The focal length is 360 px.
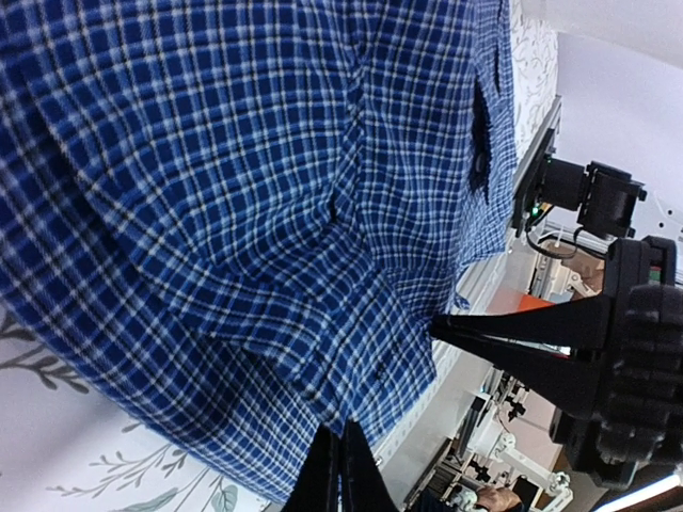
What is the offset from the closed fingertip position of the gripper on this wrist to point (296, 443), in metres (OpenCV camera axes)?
(-0.016, 0.020, 0.029)

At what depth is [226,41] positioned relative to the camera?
6.5cm

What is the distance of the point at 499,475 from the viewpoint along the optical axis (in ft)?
8.464

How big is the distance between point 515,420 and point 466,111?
12.778ft

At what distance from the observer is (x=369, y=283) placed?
105mm

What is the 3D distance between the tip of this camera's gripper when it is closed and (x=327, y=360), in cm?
2.8

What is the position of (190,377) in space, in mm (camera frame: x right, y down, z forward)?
(-36, 31, 81)

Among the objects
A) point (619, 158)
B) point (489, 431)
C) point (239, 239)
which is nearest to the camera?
point (239, 239)

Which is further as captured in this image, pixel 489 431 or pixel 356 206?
pixel 489 431

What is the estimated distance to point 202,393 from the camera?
0.275 feet

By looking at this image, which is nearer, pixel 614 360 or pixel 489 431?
pixel 614 360

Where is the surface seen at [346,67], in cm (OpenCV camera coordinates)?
(0.2, -5.0, 9.1)

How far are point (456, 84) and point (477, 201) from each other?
0.125m

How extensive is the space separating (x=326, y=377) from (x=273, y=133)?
5.9cm

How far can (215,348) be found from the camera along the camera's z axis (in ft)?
0.288

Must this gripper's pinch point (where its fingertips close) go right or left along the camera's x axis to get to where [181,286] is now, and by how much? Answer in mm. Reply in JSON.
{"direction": "left", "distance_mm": 35}

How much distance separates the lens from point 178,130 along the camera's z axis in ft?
0.215

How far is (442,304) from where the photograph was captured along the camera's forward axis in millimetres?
168

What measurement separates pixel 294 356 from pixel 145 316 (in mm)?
34

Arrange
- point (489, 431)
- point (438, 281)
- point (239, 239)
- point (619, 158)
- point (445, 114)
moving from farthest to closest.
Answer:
1. point (489, 431)
2. point (619, 158)
3. point (438, 281)
4. point (445, 114)
5. point (239, 239)

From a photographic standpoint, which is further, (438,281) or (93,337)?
(438,281)

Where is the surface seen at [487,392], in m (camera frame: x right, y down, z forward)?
(0.359, 0.340, 0.785)

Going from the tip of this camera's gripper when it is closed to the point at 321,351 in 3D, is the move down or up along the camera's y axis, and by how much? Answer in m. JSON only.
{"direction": "up", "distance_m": 0.028}

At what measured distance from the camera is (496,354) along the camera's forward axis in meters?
0.134

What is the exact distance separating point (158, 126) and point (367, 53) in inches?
2.48

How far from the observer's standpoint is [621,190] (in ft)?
1.091

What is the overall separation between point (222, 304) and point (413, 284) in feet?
0.296
